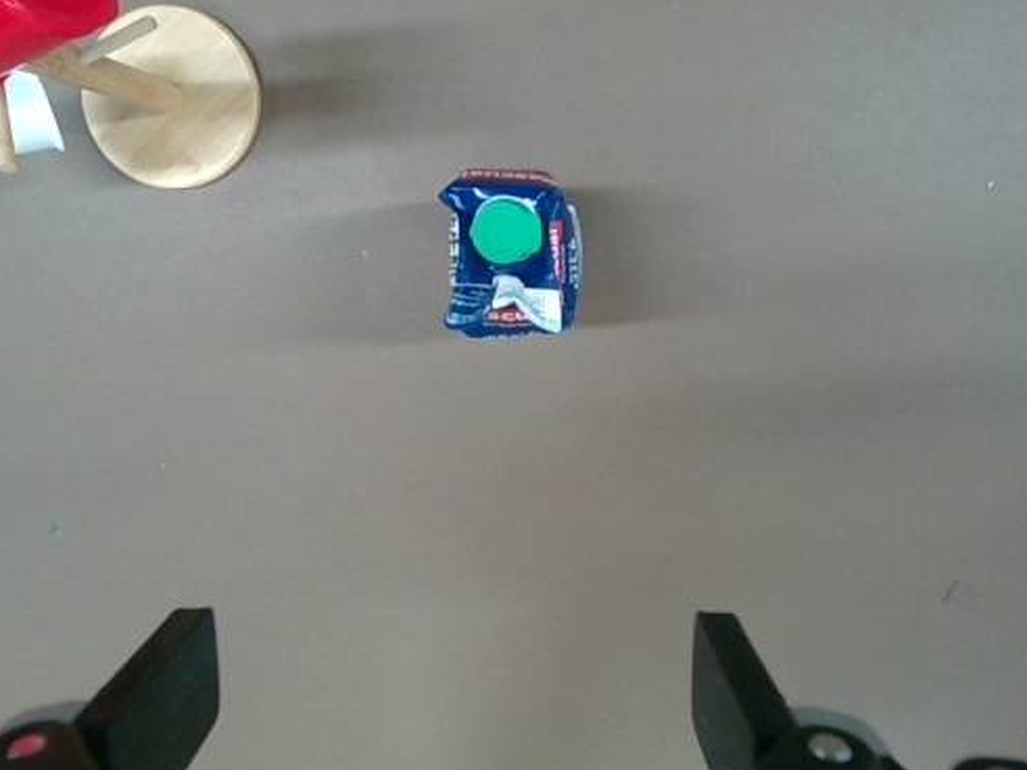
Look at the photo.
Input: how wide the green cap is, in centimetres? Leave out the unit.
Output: 3
